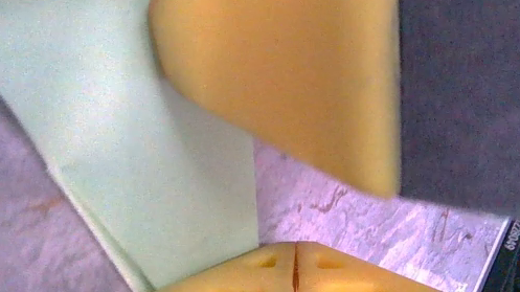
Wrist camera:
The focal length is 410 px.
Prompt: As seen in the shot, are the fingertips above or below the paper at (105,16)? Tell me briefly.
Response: In the shot, the fingertips are below the paper at (105,16).

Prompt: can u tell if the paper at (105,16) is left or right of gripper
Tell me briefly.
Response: The paper at (105,16) lies to the gripper's left.

